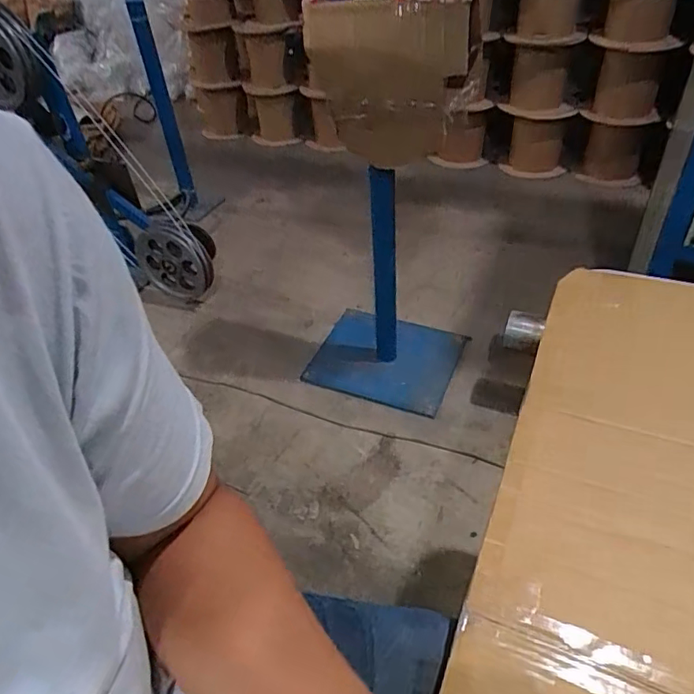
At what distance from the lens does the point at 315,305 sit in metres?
2.123

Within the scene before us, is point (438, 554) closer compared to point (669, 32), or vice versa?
point (438, 554)

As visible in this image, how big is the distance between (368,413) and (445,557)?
0.489 meters

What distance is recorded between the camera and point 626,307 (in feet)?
2.606

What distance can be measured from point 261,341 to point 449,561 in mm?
989

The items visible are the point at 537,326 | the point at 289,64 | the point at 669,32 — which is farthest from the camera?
the point at 289,64

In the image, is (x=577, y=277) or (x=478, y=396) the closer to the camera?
(x=577, y=277)

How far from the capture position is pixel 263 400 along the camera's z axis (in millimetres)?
1688

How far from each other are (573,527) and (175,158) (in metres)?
2.393

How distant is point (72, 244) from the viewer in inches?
8.84

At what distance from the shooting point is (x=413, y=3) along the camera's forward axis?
1016mm

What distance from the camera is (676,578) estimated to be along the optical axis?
0.510 meters

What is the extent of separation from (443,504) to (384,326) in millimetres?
590

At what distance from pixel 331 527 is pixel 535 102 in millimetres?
2004

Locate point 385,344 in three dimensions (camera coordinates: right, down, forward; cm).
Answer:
(12.3, -0.9, 175.8)

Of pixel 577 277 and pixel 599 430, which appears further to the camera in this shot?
pixel 577 277

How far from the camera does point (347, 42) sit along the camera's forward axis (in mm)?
1064

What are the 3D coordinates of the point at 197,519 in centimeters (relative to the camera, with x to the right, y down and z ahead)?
(-9.8, 11.3, 35.6)

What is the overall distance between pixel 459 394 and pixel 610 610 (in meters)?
1.157

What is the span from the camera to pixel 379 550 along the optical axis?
4.298 ft

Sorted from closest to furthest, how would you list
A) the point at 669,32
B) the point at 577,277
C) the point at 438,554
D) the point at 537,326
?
the point at 577,277 → the point at 438,554 → the point at 537,326 → the point at 669,32

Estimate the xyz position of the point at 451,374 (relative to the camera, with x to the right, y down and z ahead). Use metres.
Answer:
(0.329, 0.088, 1.719)

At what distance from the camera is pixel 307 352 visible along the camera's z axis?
72.76 inches
